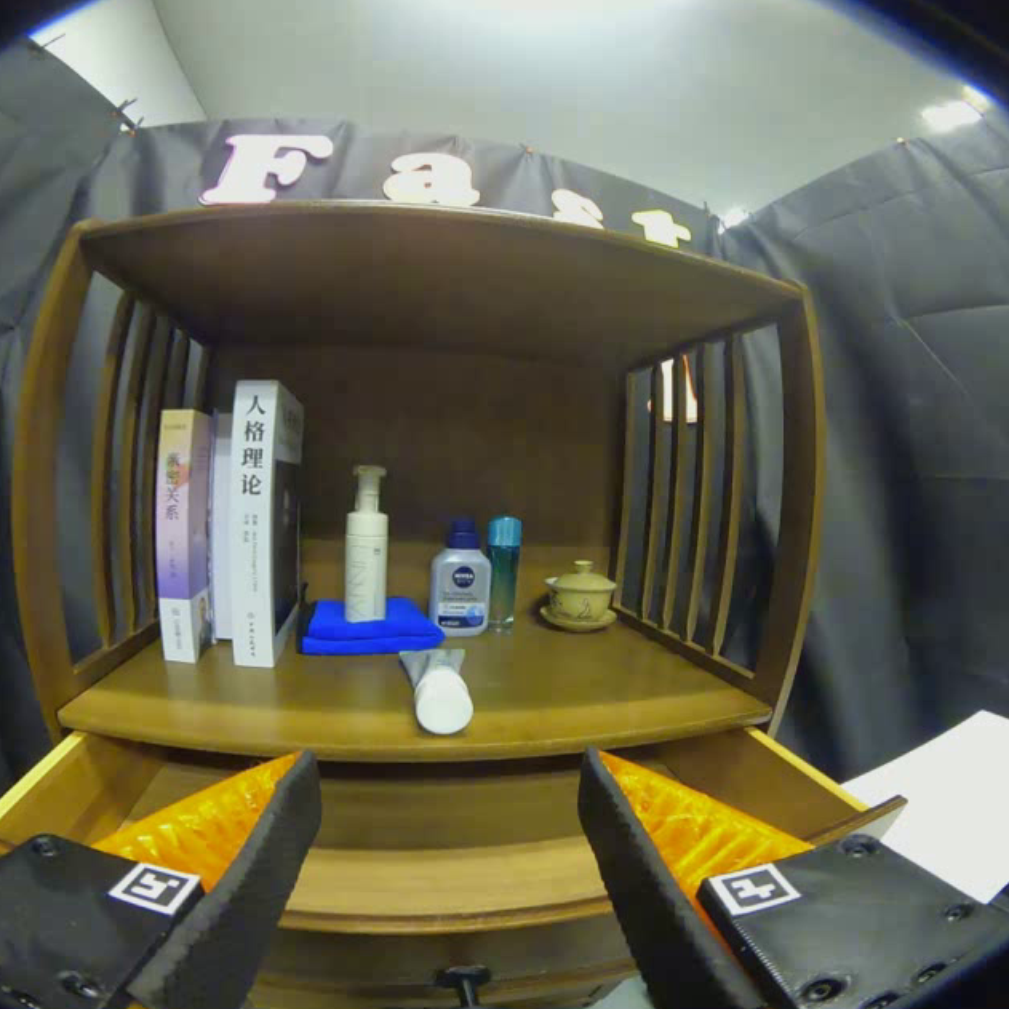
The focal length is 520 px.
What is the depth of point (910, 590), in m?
0.902
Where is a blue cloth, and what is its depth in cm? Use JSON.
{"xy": [403, 632], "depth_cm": 48.9}
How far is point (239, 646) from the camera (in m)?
0.406
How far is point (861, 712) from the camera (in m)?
0.907
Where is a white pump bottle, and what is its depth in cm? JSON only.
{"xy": [366, 523], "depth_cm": 52.4}
